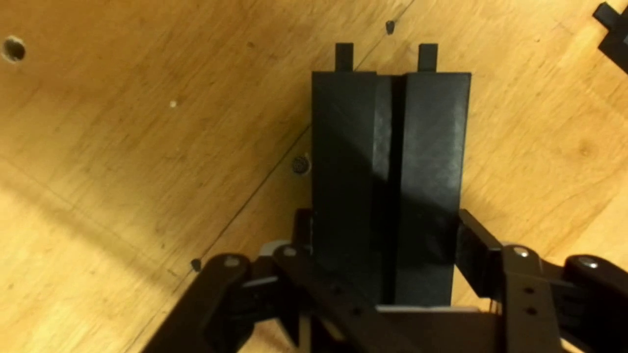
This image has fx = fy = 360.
What's the depth of point (358,193) in this frame? Tell me briefly.
=> Approximately 0.151 m.
Give an estimate of the distance between point (145,144) and point (355,98). Tell me briefly.
=> 0.098 m
Which one is closer to the lens, point (145,144) or point (355,98), in this image? Answer in a sentence.
=> Point (355,98) is nearer the lens.
distance from camera to point (326,130)? Tell me briefly.
=> Around 0.146 m.
Tell me the distance from the viewpoint to point (363,42). Answer in a sentence.
=> I'd say 0.171 m.
What's the z-distance of point (181,160) from the camera? Tell me briefly.
=> Roughly 0.168 m.
What's the camera's distance to point (543,248)? Answer in a sentence.
=> It's 0.197 m away.
I'm wondering how far point (181,160) is from point (358,193). Tell me briefly.
=> Around 0.084 m, point to point.
